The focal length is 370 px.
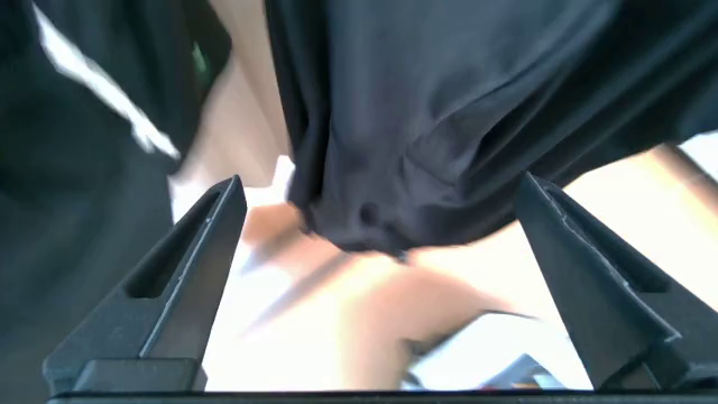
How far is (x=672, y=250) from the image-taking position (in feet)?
3.985

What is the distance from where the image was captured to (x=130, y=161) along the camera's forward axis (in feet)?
1.128

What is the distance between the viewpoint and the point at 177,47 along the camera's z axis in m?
0.392

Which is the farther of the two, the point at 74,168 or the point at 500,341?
the point at 500,341

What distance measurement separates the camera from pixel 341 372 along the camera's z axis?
1.060m

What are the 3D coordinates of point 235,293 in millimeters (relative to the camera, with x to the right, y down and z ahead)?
(-376, 284, 1133)

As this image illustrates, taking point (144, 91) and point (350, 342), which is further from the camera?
point (350, 342)

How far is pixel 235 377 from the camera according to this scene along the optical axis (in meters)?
1.052

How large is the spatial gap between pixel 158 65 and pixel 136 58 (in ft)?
0.084

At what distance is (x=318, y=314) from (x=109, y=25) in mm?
954

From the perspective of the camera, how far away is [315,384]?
1.041 meters

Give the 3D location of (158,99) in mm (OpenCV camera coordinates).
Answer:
(-207, -109, 379)

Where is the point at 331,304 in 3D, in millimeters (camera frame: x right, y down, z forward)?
(-73, 318, 1129)

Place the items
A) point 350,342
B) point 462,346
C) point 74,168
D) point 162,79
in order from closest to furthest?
point 74,168 → point 162,79 → point 462,346 → point 350,342

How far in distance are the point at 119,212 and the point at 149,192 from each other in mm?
38

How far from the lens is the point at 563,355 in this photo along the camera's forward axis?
2.710ft

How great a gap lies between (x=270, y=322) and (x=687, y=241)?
1424 millimetres

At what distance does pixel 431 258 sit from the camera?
117.6 centimetres

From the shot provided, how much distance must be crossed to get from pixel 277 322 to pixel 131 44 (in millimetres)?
924

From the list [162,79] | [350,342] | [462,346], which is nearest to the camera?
[162,79]

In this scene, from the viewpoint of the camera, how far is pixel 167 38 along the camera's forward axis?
0.376 metres

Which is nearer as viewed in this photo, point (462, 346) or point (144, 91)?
point (144, 91)

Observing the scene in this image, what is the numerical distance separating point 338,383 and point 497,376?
0.456 metres
